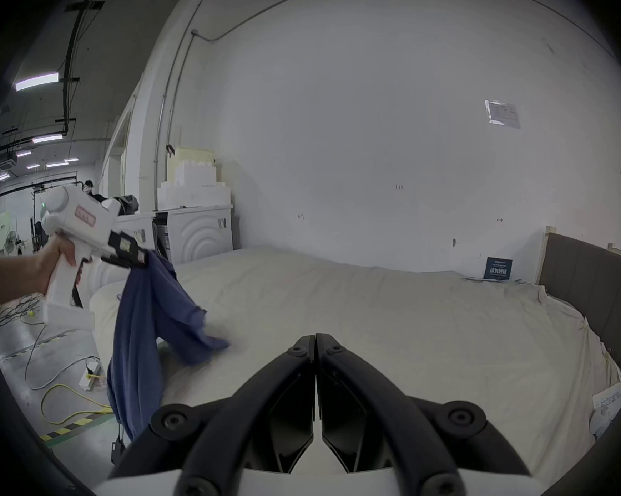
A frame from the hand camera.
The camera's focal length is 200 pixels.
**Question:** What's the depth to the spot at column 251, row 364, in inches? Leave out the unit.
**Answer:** 15.8

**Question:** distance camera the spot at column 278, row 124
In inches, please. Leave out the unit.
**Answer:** 52.3

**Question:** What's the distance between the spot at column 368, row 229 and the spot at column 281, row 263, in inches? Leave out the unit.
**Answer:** 21.8

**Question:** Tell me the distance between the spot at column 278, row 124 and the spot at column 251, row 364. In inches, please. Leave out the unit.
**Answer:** 59.3

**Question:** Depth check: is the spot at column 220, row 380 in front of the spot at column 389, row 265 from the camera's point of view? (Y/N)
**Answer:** Y

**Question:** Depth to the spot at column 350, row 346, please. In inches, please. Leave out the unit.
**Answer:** 18.2

